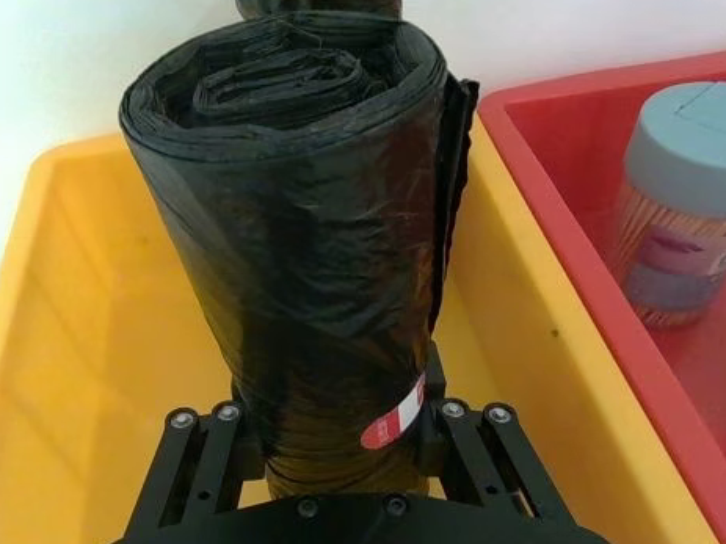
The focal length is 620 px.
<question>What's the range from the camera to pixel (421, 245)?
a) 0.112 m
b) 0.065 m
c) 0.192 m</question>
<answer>a</answer>
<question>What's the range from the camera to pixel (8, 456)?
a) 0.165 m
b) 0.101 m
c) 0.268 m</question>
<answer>a</answer>
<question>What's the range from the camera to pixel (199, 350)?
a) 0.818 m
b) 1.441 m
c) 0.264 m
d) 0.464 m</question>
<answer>c</answer>
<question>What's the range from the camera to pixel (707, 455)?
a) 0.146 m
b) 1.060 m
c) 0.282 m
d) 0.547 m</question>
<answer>a</answer>
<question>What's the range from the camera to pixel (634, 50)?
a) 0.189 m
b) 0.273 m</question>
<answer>b</answer>
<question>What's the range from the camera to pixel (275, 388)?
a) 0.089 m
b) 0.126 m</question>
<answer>b</answer>
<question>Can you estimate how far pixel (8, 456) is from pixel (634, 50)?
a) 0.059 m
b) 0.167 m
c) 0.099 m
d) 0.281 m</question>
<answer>d</answer>
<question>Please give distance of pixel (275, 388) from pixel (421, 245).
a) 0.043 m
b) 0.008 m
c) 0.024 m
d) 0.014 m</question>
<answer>a</answer>
